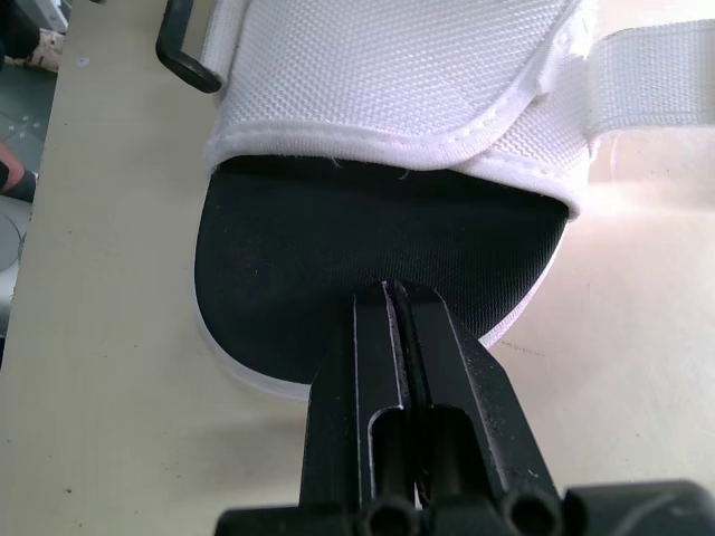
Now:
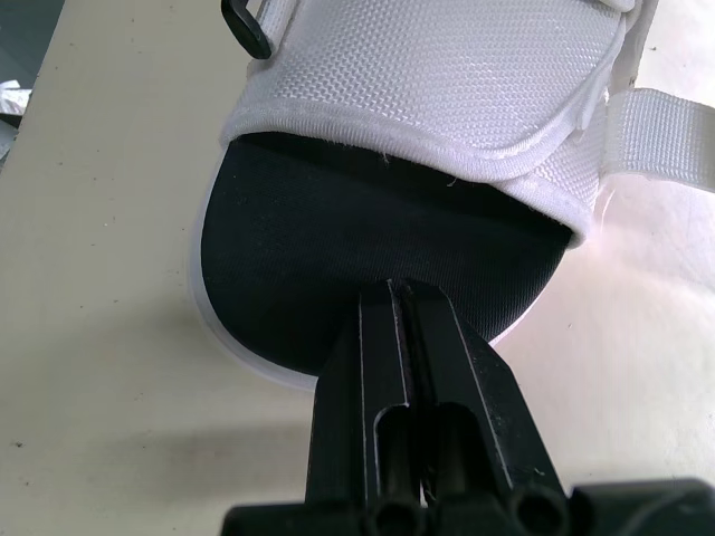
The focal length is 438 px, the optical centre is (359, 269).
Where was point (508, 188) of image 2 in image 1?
[471, 169]
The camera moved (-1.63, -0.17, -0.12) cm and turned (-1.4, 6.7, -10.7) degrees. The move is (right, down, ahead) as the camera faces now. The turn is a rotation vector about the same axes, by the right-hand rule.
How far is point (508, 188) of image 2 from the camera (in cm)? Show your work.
In image 1: (471, 169)
Lens distortion: small
Corrected for the turn = (471, 169) rotated by (1.4, -6.7, 10.7) degrees = (436, 178)
Parallax in x = 436 - 508 = -72 px
Pixels from centre = 436 - 359 = 77 px
Depth = (focal length * move right - pixels from centre * move ahead) / parallax = (438 * (-1.63) - 77 * (-0.12)) / (-72) = (-713.94 - (-9.24)) / (-72) = -704.7 / (-72) = 9.8 cm
